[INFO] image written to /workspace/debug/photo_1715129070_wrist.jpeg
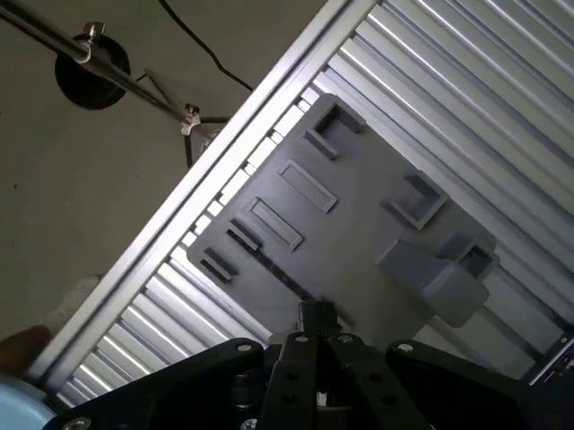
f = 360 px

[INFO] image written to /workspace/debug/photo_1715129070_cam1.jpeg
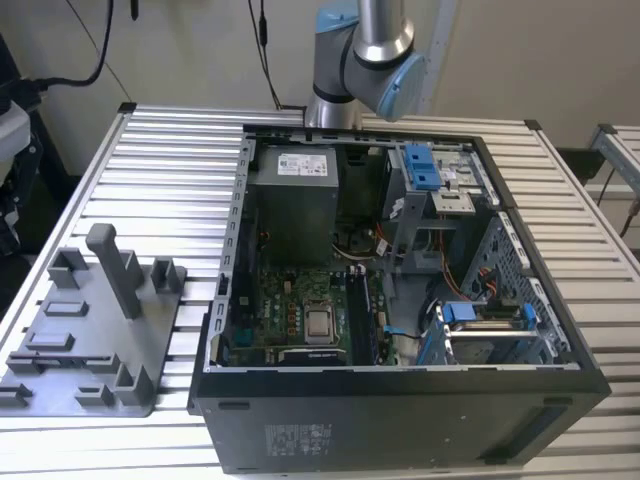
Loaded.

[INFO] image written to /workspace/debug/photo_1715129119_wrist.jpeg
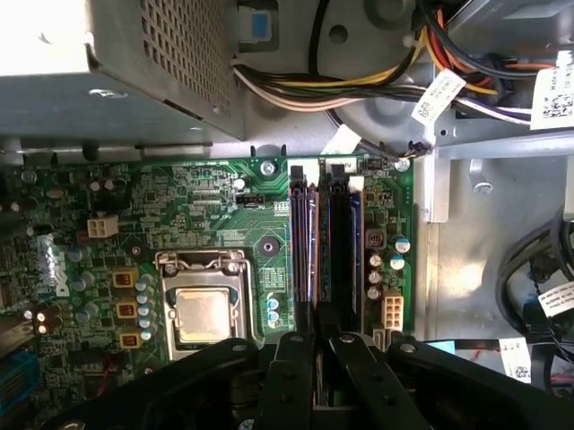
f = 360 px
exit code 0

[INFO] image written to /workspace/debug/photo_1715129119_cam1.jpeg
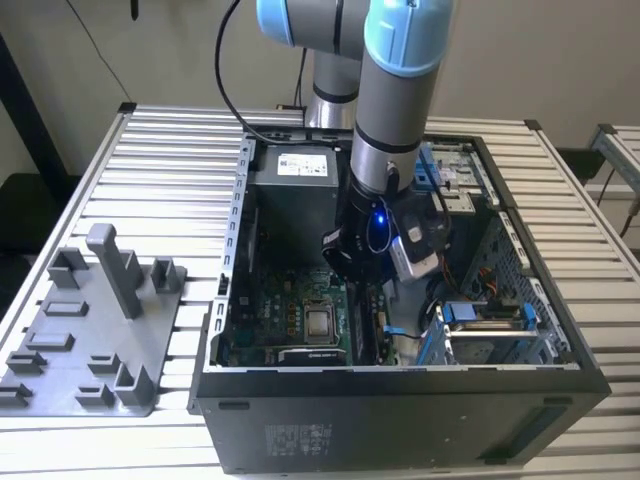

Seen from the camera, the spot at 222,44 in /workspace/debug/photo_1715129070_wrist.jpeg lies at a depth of 1096 millimeters.
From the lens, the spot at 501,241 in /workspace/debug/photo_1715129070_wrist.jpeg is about 333 millimeters away.
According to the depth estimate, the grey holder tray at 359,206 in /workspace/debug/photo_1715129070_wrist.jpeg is 329 millimeters from the camera.
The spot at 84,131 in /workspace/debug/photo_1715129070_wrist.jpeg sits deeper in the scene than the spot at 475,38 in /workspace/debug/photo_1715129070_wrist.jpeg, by 797 millimeters.
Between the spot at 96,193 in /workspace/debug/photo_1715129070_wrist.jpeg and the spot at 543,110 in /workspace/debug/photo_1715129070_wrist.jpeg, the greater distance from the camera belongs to the spot at 96,193 in /workspace/debug/photo_1715129070_wrist.jpeg.
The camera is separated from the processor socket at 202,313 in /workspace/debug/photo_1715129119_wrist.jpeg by 200 millimeters.
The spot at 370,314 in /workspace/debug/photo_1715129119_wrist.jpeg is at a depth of 195 millimeters.
